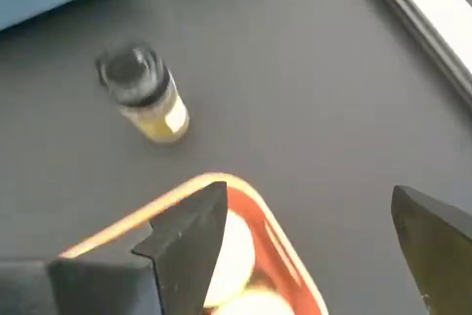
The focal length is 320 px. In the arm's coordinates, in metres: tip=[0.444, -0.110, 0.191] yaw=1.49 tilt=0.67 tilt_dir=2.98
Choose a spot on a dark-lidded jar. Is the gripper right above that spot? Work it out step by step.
Dark-lidded jar: at (137, 79)
Spot straight below the gripper: (280, 222)
Error right in the image ≈ -0.099 m
Error up in the image ≈ 0.081 m
Image right, in the arm's axes = (cos(yaw), sin(yaw)) = (cos(1.49), sin(1.49)) = (0.081, 0.997)
Image up, in the arm's axes = (-sin(yaw), cos(yaw)) = (-0.997, 0.081)
Move = error right × image right + error up × image up = -0.099 × (0.081, 0.997) + 0.081 × (-0.997, 0.081) = (-0.089, -0.092) m
Target = tip + move = (0.444, -0.110) + (-0.089, -0.092) = (0.355, -0.202) m
Length of the move = √((-0.089)² + (-0.092)²) = 0.128 m
Lined up (within 0.02 m)? 0.128 ≥ 0.02, so no
